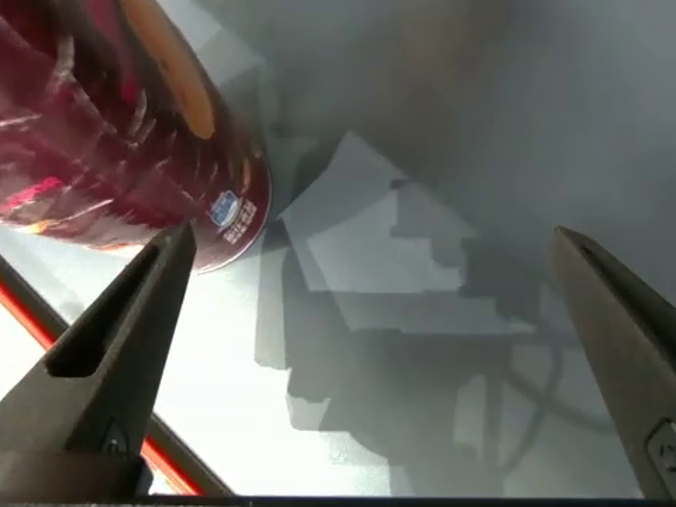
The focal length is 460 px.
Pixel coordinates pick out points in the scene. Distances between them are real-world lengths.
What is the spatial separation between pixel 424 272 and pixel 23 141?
0.155m

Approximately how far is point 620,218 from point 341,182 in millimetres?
127

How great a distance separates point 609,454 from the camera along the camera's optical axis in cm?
18.2

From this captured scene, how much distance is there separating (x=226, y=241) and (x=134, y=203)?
0.185 feet

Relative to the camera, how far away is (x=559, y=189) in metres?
0.208

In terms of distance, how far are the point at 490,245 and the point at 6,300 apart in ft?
0.691

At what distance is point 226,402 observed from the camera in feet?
0.623

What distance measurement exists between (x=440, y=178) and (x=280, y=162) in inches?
2.92

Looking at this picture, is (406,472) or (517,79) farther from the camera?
(517,79)

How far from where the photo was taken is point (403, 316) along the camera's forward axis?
0.196m

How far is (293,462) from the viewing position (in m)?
0.184

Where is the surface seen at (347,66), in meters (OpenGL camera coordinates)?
(0.005, 0.092, -0.225)

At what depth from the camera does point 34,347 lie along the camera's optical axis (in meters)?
0.193

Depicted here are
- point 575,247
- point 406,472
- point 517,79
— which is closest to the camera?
point 575,247

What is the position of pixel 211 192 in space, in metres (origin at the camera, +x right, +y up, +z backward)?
(-0.038, 0.018, -0.138)

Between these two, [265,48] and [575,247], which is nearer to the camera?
[575,247]

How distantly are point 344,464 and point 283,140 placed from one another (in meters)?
0.145

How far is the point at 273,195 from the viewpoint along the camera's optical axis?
0.210 m

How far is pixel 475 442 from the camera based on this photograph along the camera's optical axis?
0.184 meters

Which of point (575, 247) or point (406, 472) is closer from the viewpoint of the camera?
point (575, 247)

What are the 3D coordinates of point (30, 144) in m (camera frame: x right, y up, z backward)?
(-0.054, 0.019, -0.080)

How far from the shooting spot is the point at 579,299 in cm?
10.7

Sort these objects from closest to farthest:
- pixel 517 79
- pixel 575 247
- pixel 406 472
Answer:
pixel 575 247
pixel 406 472
pixel 517 79
